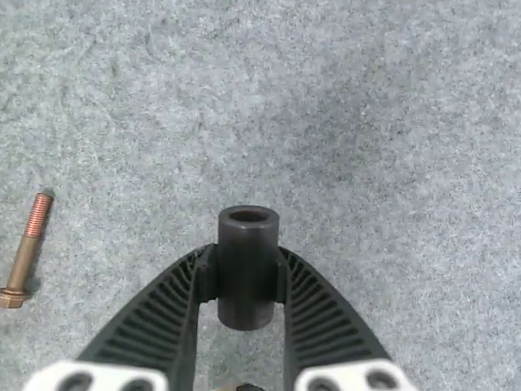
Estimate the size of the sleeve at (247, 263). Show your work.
Physical size ~ 4.4 cm
Endpoints: (247, 205), (247, 330)
Apparent size = 330 - 205 = 125 px
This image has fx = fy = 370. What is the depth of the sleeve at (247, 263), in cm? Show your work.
Distance = focal length * physical size / apparent size = 370 * 4.4 / 125 = 13.0 cm
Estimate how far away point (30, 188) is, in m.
0.250
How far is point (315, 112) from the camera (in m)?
0.267
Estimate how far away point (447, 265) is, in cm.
26.7
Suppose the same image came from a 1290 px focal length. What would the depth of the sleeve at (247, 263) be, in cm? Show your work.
Distance = focal length * physical size / apparent size = 1290 * 4.4 / 125 = 45.4 cm
